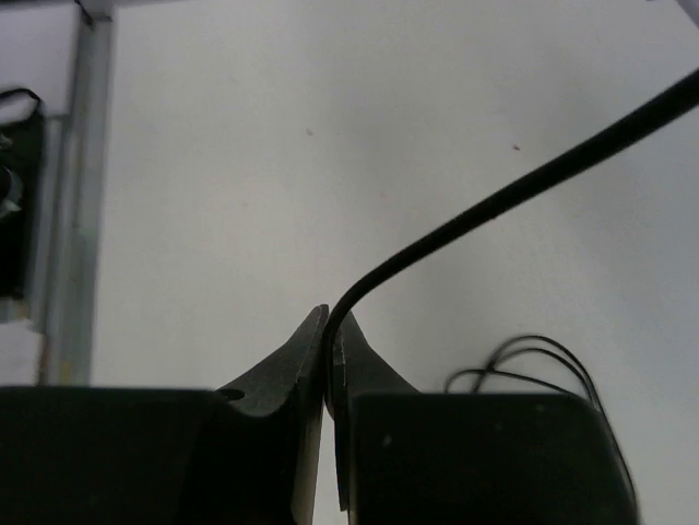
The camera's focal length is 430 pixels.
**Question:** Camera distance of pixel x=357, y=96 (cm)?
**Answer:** ~45.9 cm

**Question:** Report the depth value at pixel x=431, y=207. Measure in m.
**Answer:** ~0.398 m

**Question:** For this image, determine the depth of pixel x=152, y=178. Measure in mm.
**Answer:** ~417 mm

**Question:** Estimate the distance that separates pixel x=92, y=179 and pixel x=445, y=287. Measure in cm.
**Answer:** ~36.1 cm

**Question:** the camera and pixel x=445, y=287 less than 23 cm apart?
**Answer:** no

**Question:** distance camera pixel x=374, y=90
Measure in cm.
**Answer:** ~46.3 cm

